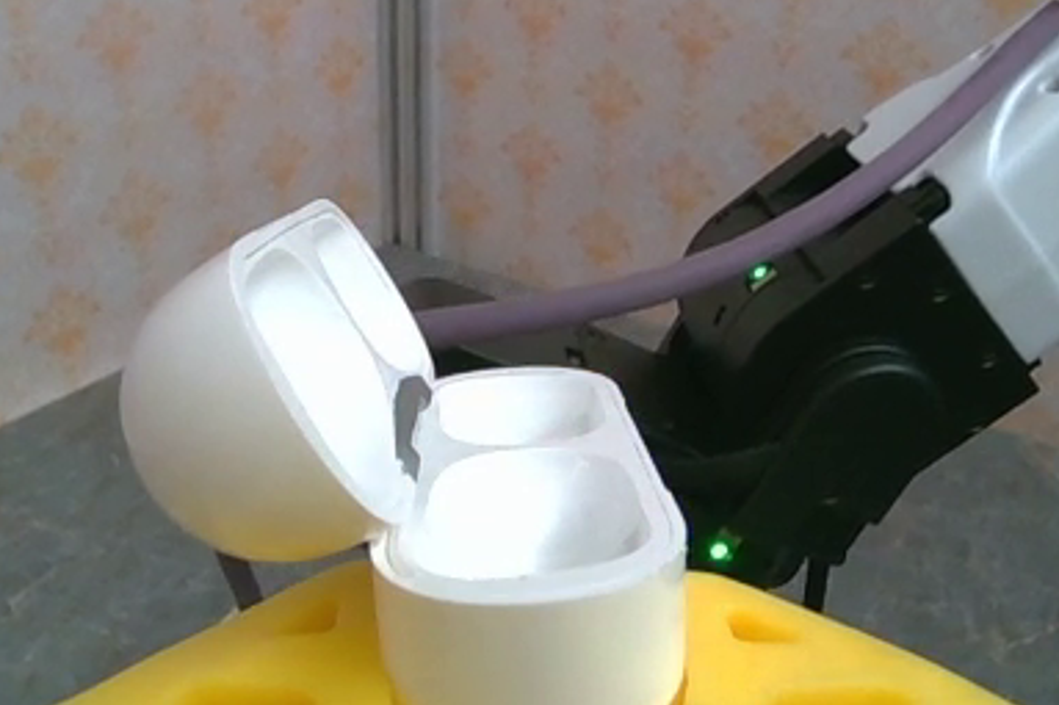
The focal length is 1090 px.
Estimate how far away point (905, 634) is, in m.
0.535
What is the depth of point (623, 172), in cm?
88.7
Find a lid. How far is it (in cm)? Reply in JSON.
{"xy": [272, 366], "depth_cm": 6.3}
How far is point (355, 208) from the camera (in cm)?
97.5
